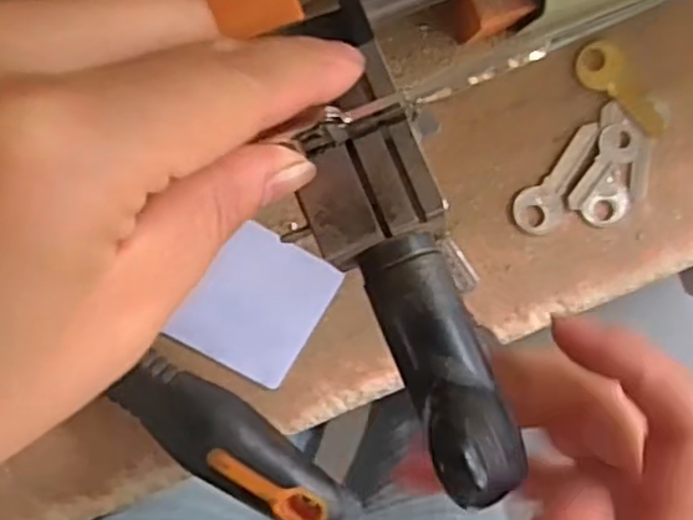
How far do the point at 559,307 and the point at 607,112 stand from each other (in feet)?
0.272

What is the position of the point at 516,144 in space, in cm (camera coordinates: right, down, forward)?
(6.9, -4.7, 30.3)

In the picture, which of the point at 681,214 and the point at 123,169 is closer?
the point at 123,169

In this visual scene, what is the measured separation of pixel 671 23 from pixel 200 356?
0.748ft

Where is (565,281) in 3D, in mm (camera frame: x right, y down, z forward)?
(91, 9, 312)

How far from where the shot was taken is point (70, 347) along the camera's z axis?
0.422 feet

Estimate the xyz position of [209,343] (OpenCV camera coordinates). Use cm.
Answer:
(-5.1, 3.2, 31.9)

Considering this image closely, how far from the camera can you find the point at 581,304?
31.3cm

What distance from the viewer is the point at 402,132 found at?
17.7 cm

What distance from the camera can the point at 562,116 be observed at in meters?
0.300

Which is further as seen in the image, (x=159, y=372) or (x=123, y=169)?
(x=159, y=372)

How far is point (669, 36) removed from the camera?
292 mm

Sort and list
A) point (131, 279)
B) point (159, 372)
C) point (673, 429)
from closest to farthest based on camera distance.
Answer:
point (131, 279) < point (673, 429) < point (159, 372)

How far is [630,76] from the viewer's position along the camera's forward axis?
0.968 feet

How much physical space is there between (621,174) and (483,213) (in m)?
0.059

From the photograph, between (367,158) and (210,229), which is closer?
(210,229)

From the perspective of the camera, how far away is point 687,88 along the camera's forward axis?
29.8 centimetres

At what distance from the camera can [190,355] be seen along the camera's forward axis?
1.032 feet

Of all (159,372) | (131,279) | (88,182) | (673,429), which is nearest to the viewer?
(88,182)

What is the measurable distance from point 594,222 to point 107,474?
21.5 centimetres

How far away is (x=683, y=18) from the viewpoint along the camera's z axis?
0.949ft

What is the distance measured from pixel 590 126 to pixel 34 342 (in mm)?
237

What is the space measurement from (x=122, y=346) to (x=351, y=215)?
0.058 meters
